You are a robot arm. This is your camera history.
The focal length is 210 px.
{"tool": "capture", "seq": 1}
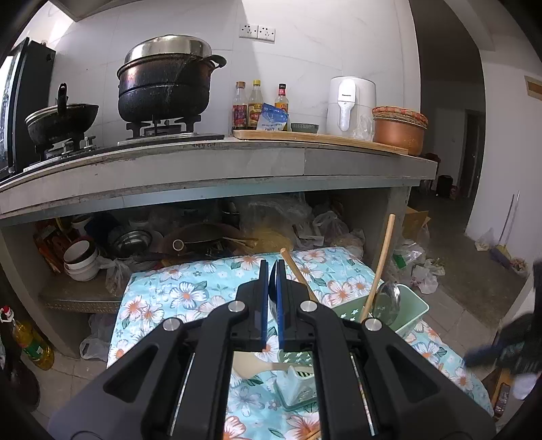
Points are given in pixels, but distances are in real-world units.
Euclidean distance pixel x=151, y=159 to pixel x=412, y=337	22 inches
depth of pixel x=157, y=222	28 inches
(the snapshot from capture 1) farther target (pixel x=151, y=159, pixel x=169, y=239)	pixel x=169, y=239
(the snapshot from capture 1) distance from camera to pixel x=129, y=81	13 inches
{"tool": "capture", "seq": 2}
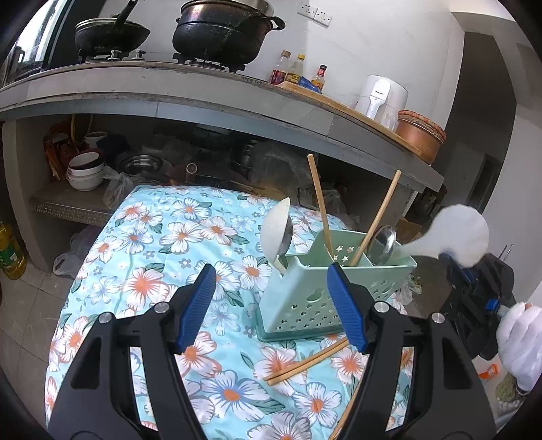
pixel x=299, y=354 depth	9 inches
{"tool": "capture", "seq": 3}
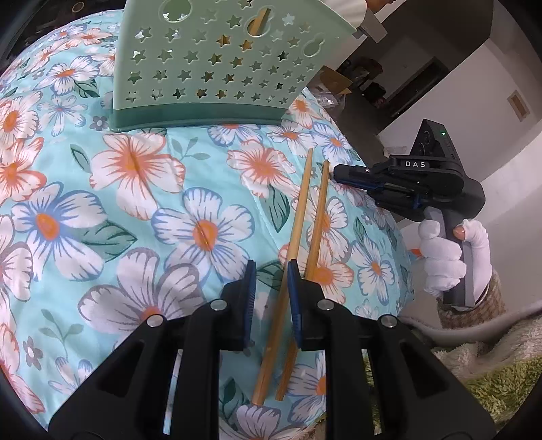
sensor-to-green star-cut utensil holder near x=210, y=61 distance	4 inches
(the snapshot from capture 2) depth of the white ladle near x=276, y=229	6 inches
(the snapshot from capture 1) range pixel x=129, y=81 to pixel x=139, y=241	20 inches
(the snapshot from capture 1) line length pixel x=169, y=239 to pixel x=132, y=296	12 inches
